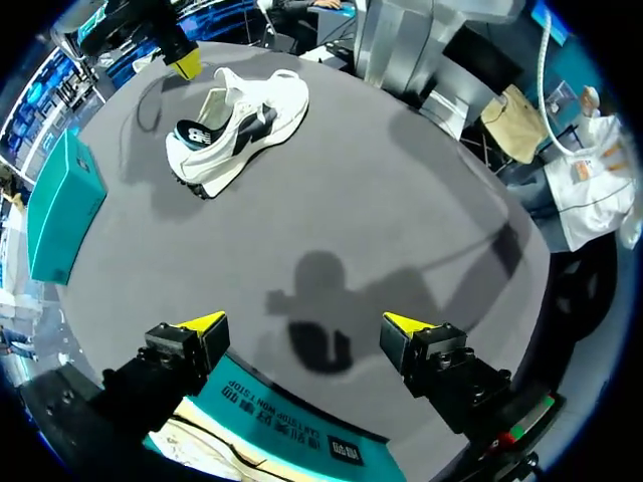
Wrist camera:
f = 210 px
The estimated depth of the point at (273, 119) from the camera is thirty centimetres.
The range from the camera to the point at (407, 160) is thirty-five centimetres.
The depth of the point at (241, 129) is twenty-six centimetres.
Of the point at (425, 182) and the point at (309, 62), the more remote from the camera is the point at (309, 62).
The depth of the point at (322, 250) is thirty-one centimetres.
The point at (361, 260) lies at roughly thirty-one centimetres from the camera.
